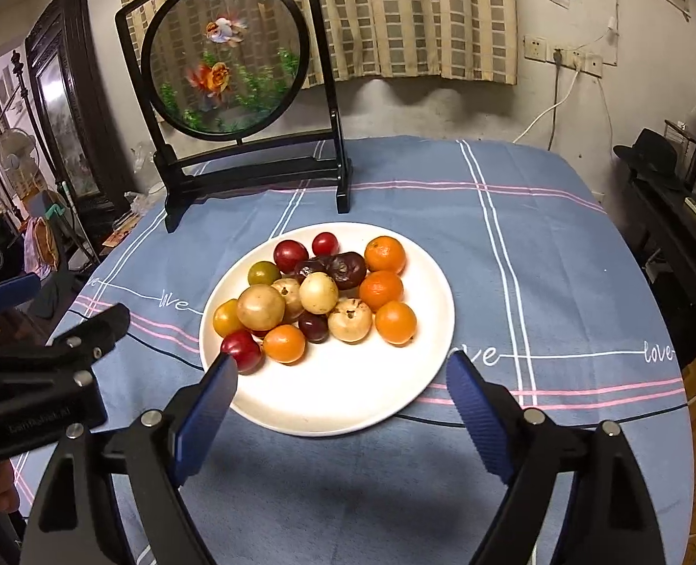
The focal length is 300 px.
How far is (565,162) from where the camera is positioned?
486mm

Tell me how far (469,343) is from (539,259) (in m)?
0.151

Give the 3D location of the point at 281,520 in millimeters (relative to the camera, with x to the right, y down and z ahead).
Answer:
(-52, 192, 181)

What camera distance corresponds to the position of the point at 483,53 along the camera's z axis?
640mm

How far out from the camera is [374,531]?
16.9 centimetres

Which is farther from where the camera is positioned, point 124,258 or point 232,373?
point 124,258

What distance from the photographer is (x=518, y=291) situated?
289mm

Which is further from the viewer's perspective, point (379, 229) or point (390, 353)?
point (379, 229)

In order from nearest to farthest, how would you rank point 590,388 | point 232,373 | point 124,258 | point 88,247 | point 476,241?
point 232,373
point 590,388
point 476,241
point 124,258
point 88,247

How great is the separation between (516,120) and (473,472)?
111.4 centimetres

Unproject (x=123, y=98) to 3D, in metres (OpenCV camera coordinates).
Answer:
(-1.115, -0.909, 0.965)

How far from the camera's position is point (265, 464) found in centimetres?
21.8

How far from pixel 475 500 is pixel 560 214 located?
0.390 meters

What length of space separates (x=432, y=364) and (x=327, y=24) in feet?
3.104

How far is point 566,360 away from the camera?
227mm

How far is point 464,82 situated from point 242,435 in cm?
111.6

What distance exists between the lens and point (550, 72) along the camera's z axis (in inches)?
26.30

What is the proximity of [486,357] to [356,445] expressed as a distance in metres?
0.141

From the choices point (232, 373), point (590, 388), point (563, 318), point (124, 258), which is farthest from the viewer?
point (124, 258)

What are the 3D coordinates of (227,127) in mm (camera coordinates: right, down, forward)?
(-203, -261, 431)

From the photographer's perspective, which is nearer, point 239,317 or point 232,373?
point 232,373

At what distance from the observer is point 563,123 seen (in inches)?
30.86

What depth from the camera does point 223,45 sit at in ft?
1.051
